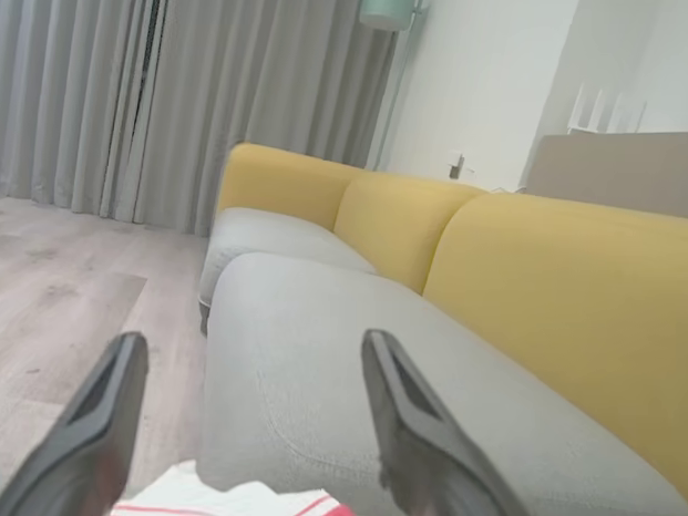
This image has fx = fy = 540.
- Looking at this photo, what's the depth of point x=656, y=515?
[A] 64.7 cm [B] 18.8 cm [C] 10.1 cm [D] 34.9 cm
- [A] 64.7 cm
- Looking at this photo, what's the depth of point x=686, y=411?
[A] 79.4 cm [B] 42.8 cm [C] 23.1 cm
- [A] 79.4 cm
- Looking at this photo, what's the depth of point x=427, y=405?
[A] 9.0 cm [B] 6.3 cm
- [A] 9.0 cm
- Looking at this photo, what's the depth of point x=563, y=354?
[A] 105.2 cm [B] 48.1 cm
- [A] 105.2 cm
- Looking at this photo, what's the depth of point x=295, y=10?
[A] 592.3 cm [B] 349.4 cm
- [B] 349.4 cm
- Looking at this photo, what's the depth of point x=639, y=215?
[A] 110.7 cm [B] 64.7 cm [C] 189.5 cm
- [A] 110.7 cm
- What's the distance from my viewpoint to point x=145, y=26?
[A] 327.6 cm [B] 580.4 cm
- [A] 327.6 cm
